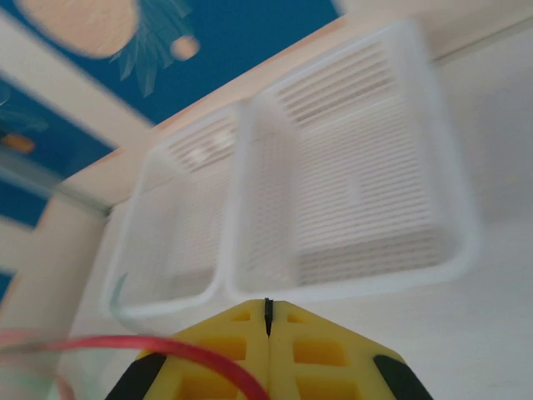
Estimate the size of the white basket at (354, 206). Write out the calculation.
Real size ≈ 25.7 cm
Opposite edges: (239, 188), (453, 145)
Size in pixels = √((453 − 239)² + (188 − 145)²) = 218 px
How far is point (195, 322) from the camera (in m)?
0.52
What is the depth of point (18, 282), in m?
0.75
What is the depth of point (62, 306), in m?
0.81
